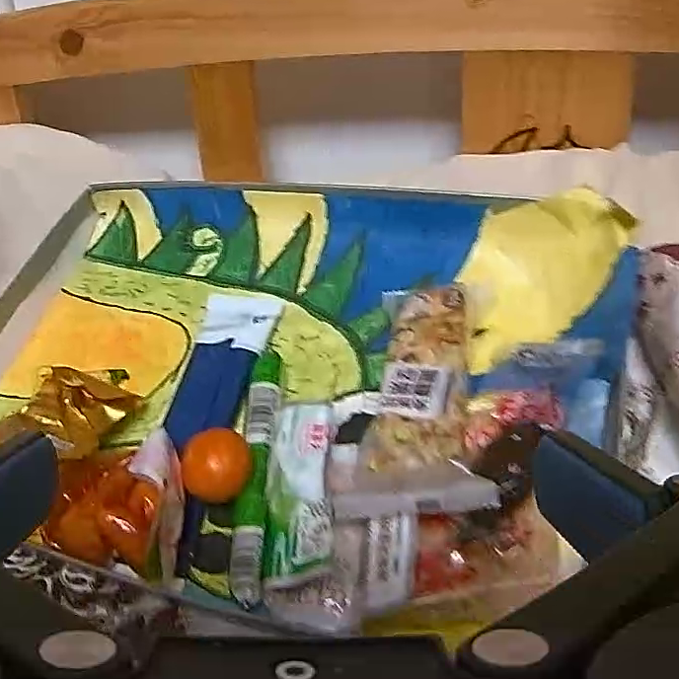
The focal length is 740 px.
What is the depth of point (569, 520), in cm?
10.9
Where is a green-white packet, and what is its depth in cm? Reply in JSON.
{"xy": [295, 481], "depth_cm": 29.0}
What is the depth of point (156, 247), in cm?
48.5
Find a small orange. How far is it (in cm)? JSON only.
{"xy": [218, 463], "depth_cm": 31.6}
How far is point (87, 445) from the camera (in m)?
0.331
